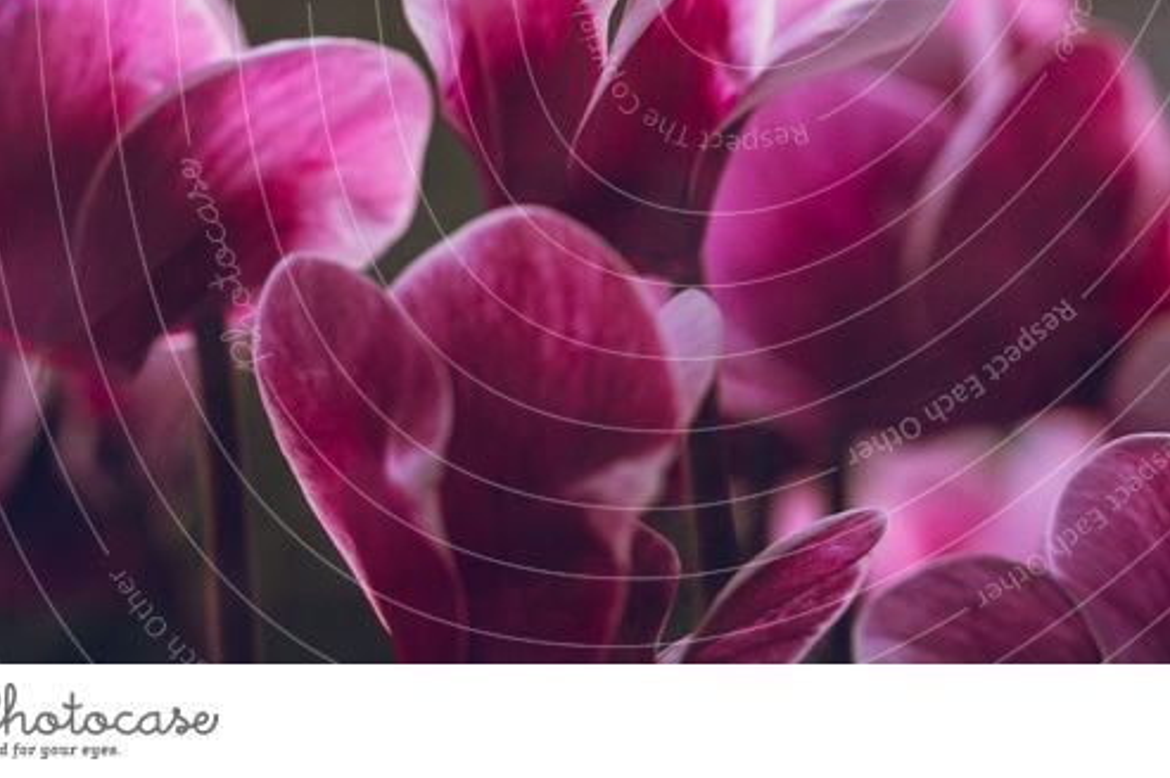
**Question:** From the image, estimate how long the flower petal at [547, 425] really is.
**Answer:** 3.4 centimeters

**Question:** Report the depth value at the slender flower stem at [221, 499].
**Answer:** 22.5 centimeters

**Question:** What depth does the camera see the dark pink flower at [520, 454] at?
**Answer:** 21.6 centimeters

